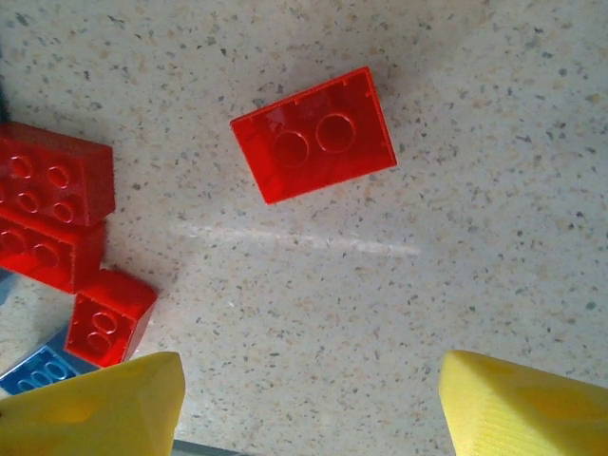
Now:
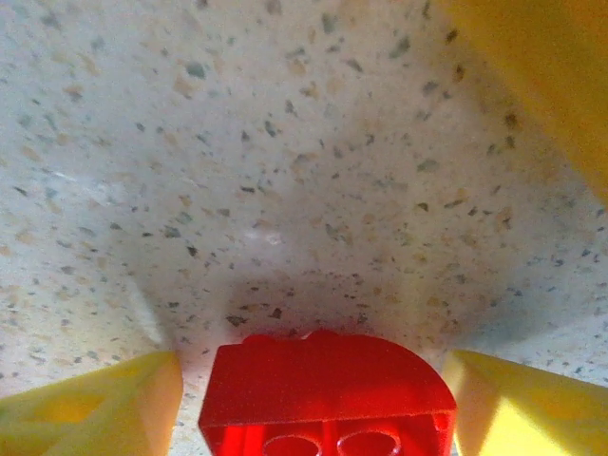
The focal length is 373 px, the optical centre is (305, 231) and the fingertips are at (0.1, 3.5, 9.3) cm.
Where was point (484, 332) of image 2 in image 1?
[419, 69]
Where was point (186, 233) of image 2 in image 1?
[218, 38]
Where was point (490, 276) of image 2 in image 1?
[403, 18]
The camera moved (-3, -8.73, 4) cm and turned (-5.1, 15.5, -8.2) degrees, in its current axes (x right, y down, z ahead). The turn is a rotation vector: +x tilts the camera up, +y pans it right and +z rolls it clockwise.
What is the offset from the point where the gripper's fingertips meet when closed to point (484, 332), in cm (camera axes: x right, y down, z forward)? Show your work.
In image 1: (419, 69)
Lens distortion: small
With the camera's turn undone = (419, 69) rotated by (5.1, -15.5, 8.2) degrees = (341, 49)
Shift in y = 49 − 332 = -283 px
Pixels from centre = 49 − 231 = -182 px
Depth = (focal length × move down − pixels from centre × move ahead) ÷ shift = (373 × (-8.73) − (-182) × 4) ÷ (-283) = (-3256.29 − (-728)) ÷ (-283) = -2528.29 ÷ (-283) = 8.9 cm
Right of the camera = (x − centre x) × depth ÷ focal length = (484 − 305) × 8.9 ÷ 373 = 4.3 cm
Down from the camera = (y − centre y) × depth ÷ focal length = (332 − 231) × 8.9 ÷ 373 = 2.4 cm
Offset = (right, down, depth) − fingertips = (4.3, 2.4, 8.9) − (0.1, 3.5, 9.3) = (4.2, -1.1, -0.4) cm
Between the fingers? maybe
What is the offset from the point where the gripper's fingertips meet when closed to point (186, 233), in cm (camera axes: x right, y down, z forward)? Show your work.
In image 1: (218, 38)
Lens distortion: small
With the camera's turn undone = (218, 38) rotated by (5.1, -15.5, 8.2) degrees = (130, -49)
Shift in y = -49 − 233 = -282 px
Pixels from centre = -49 − 231 = -280 px
Depth = (focal length × move down − pixels from centre × move ahead) ÷ shift = (373 × (-8.73) − (-280) × 4) ÷ (-282) = (-3256.29 − (-1120)) ÷ (-282) = -2136.29 ÷ (-282) = 7.6 cm
Right of the camera = (x − centre x) × depth ÷ focal length = (186 − 305) × 7.6 ÷ 373 = -2.4 cm
Down from the camera = (y − centre y) × depth ÷ focal length = (233 − 231) × 7.6 ÷ 373 = 0.0 cm
Offset = (right, down, depth) − fingertips = (-2.4, 0.0, 7.6) − (0.1, 3.5, 9.3) = (-2.5, -3.5, -1.7) cm
Between the fingers? no
